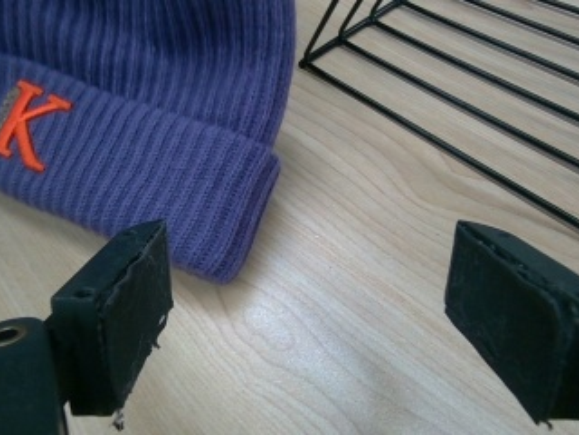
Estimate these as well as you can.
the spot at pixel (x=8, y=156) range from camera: 17.5 centimetres
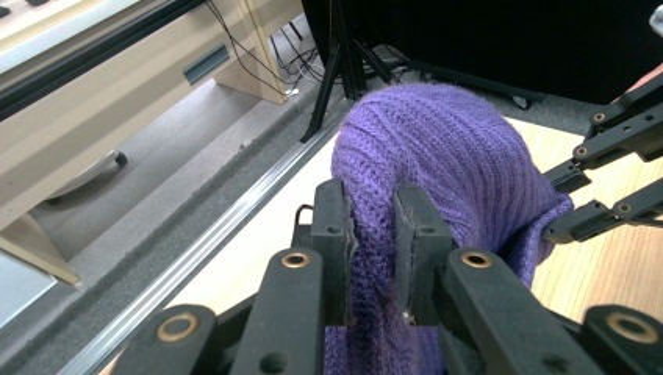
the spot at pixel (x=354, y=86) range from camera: 148.9 centimetres
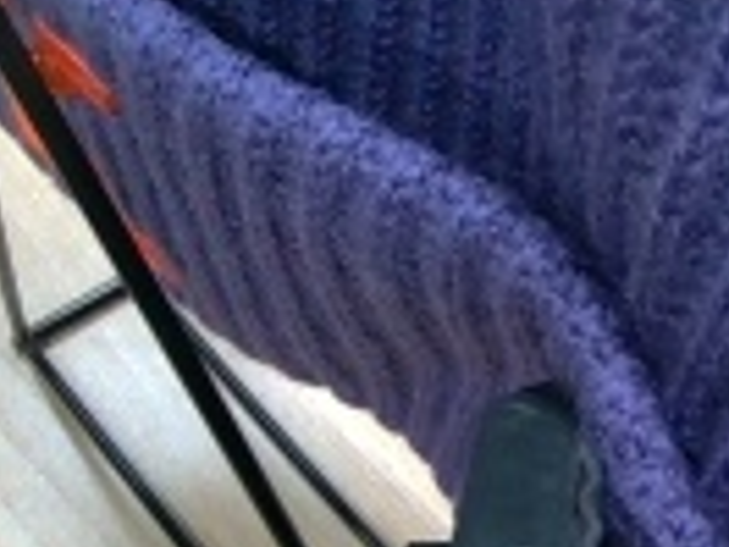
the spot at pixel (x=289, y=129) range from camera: 9.3 centimetres
